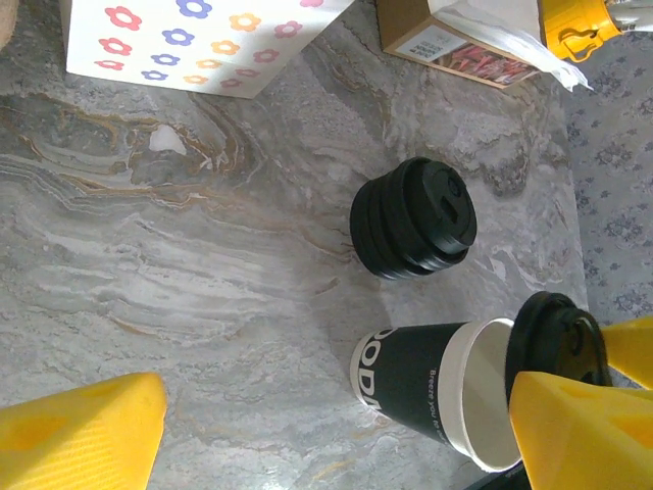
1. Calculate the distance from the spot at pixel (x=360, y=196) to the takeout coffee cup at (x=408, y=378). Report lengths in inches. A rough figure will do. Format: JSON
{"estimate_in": 6}
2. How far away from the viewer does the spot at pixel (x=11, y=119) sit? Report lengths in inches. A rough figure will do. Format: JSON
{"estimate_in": 8}
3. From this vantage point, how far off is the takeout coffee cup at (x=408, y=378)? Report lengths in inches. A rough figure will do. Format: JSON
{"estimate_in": 10}
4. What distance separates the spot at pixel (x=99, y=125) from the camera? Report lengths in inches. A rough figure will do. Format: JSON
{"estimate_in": 9}
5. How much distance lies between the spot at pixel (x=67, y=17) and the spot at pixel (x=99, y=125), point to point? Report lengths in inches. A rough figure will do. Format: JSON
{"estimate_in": 2}
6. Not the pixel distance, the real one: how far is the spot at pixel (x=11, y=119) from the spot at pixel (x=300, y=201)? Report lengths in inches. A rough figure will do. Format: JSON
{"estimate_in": 7}
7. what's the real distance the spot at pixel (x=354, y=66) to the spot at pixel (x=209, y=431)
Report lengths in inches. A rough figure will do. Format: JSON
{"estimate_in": 12}
